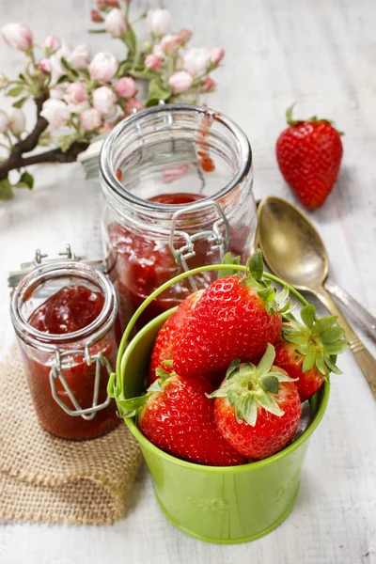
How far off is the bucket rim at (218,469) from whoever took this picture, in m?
Its depth is about 0.545 m.
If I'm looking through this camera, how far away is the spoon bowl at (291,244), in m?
Maybe 0.723 m.
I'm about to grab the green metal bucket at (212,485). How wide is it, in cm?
Best guess: 10.0 cm.
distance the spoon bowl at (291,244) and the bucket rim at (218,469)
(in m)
Estimated: 0.214 m.
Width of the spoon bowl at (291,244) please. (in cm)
Somewhere near 3.6 cm.
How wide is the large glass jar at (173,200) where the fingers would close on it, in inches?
Something like 3.4 in.
